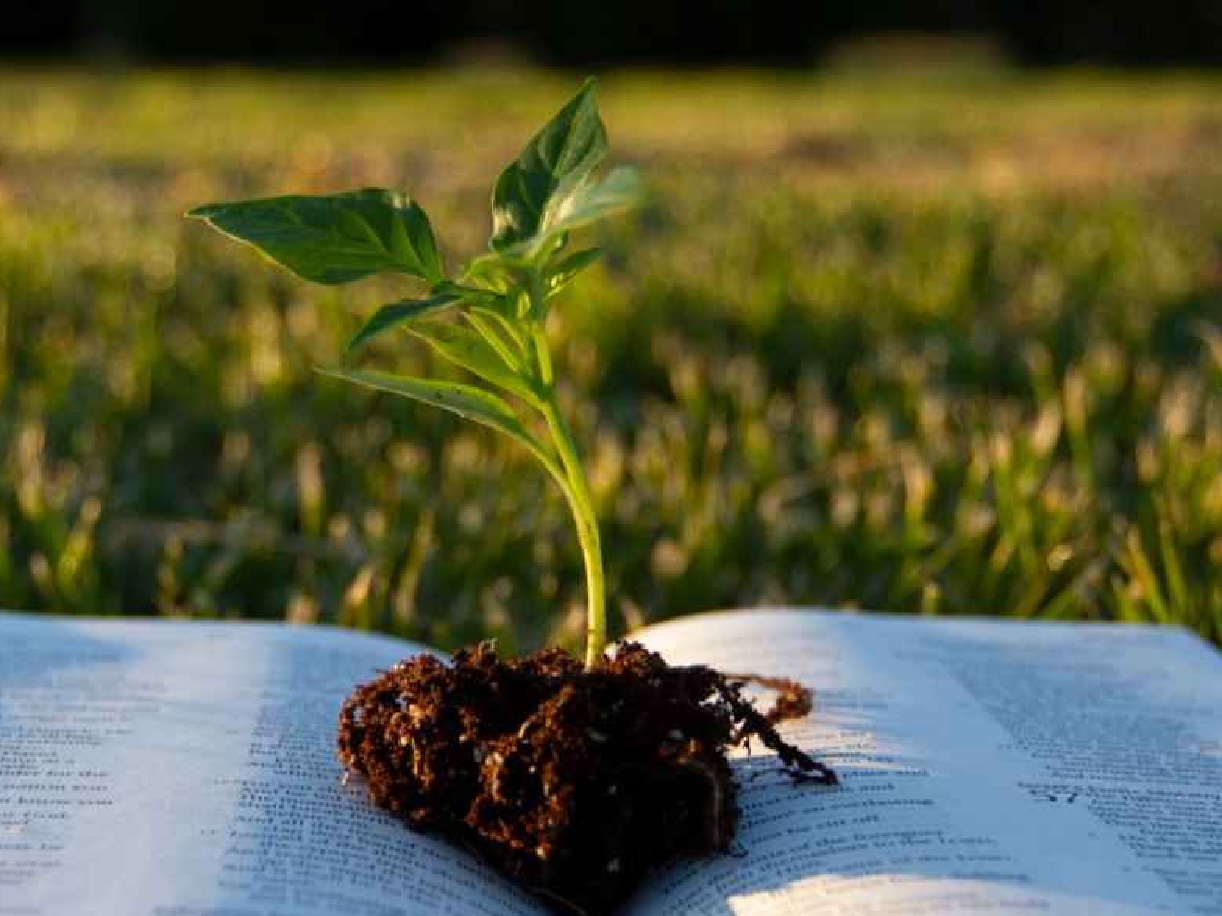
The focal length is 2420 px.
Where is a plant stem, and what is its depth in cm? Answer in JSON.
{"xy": [567, 467], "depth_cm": 47.7}
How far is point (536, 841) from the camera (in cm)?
45.4
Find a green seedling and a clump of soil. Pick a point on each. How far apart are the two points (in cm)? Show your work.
Green seedling: at (475, 292), depth ~ 44.3 cm
Clump of soil: at (567, 763), depth ~ 44.9 cm
Gap in the image plane ~ 8.8 cm
Depth gap = 44.9 - 44.3 = 0.6 cm
Distance = sqrt(gap in the image plane**2 + depth gap**2) = sqrt(8.8**2 + 0.6**2) = 8.8 cm
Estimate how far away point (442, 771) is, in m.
0.465
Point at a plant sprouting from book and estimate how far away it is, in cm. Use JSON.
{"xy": [548, 710], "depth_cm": 45.2}
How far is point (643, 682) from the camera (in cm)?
45.9
